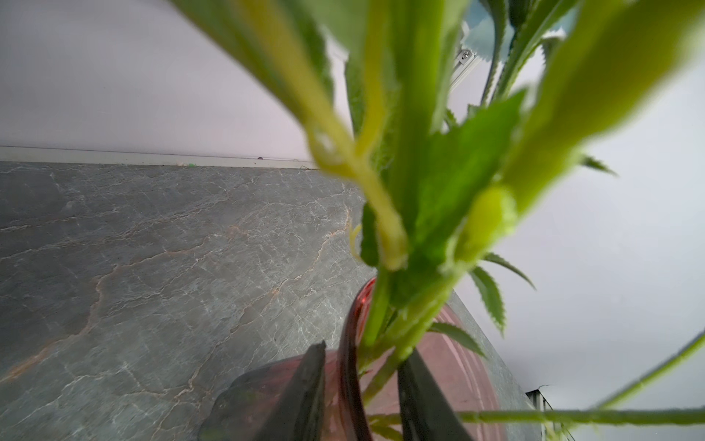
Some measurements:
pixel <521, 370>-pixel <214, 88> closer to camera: pixel <214, 88>
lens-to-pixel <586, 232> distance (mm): 512
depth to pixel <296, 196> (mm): 462
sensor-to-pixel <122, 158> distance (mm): 296
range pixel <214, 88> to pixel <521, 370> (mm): 861
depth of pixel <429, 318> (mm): 83
